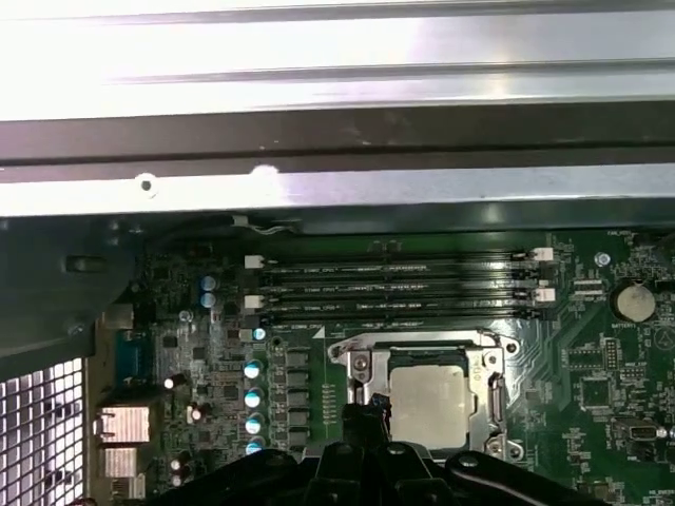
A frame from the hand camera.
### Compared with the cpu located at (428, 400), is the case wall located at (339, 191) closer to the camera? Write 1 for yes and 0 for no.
1

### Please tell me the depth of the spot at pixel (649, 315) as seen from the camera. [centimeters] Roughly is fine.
approximately 22 centimeters

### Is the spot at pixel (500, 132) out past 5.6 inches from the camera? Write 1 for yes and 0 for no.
0

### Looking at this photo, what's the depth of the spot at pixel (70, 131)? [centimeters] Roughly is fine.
approximately 8 centimeters

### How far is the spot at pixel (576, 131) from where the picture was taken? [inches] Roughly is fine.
approximately 3 inches

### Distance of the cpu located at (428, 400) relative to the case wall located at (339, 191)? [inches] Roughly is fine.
approximately 7 inches

